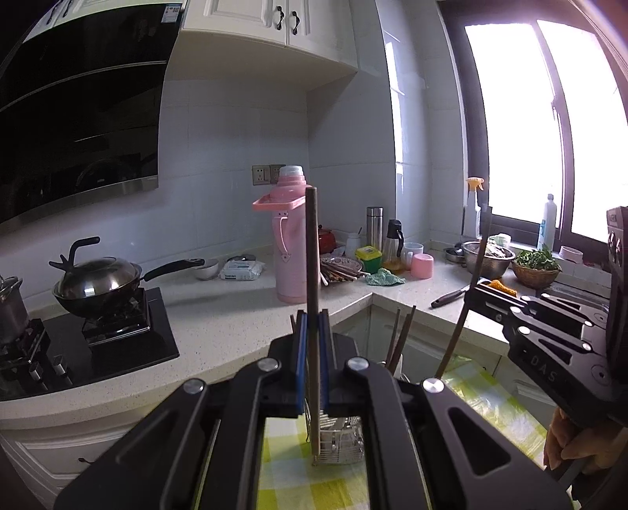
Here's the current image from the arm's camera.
In the real scene, the spot at pixel (430, 93) and the spot at pixel (453, 109) are separated by 14.6cm, point to point.
The distance from the camera to the dark brown chopstick at (312, 275) is 11.8cm.
distance from the dark brown chopstick at (312, 275) to the spot at pixel (356, 66) is roughly 105.3cm
The z-distance from the camera to the spot at pixel (453, 109) is 81.8cm.
The z-distance from the camera to the spot at pixel (349, 173) is 98.7cm.
Looking at the spot at pixel (179, 214) and the spot at pixel (283, 238), what sits nearer the lens is the spot at pixel (283, 238).
